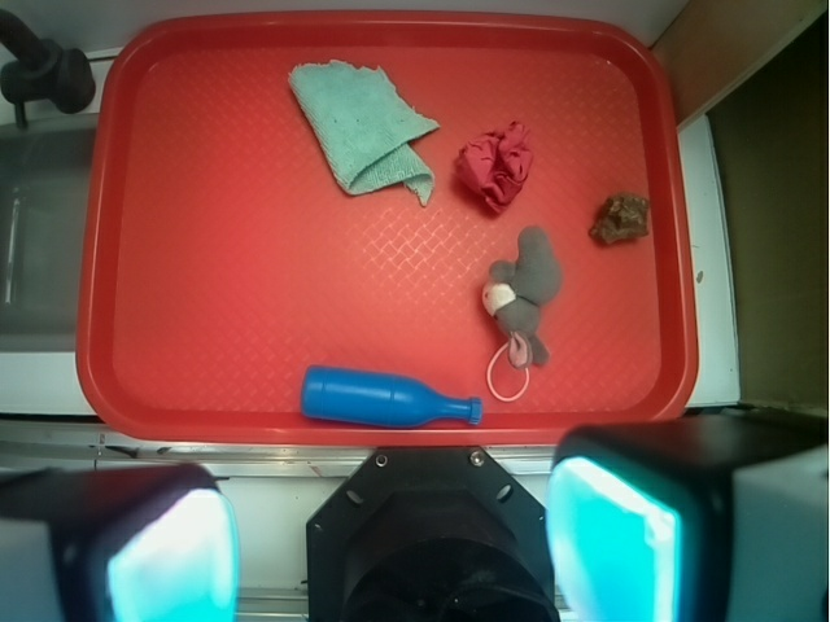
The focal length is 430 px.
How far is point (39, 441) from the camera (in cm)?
28.7
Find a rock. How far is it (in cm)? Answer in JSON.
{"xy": [620, 218], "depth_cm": 28.3}
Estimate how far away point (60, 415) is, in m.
0.291
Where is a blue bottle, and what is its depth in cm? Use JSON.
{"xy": [391, 398], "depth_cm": 26.4}
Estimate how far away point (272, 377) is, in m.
0.289
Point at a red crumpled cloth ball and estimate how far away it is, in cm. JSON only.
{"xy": [496, 166], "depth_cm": 27.8}
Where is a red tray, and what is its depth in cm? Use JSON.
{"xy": [208, 325], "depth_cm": 29.1}
